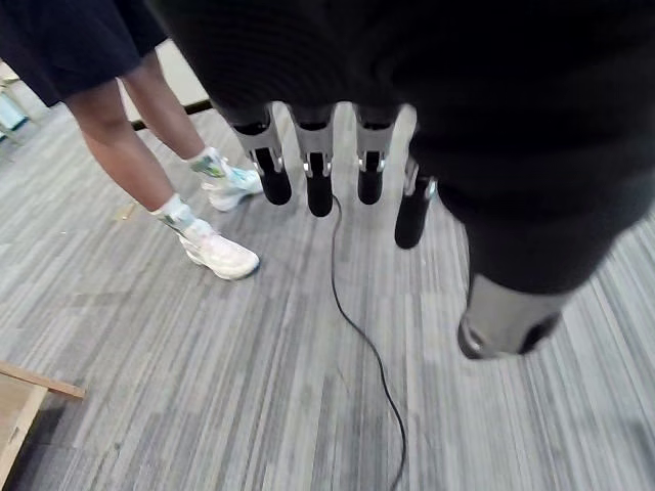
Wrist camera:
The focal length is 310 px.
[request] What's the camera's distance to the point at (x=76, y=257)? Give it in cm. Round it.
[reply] Depth: 116cm.
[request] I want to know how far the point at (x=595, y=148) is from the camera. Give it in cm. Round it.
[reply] 5cm or so.
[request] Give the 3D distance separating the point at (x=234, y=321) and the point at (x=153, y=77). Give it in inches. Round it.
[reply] I'd say 26in.
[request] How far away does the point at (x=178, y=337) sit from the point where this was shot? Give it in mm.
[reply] About 818mm.
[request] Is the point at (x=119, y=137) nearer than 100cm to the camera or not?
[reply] Yes
